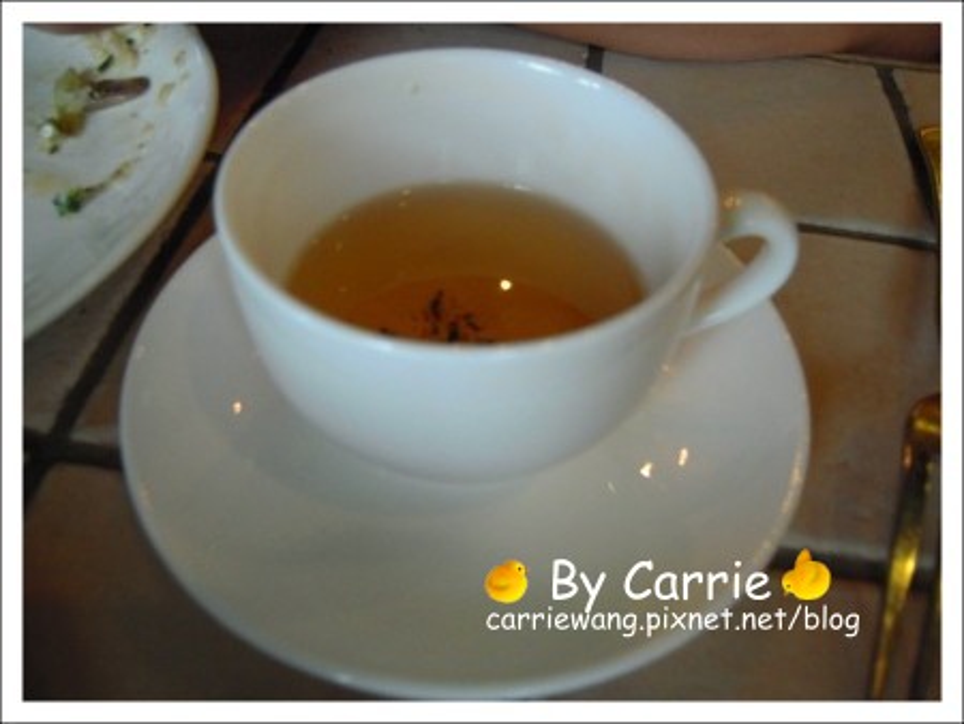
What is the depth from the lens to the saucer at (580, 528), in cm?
18.7
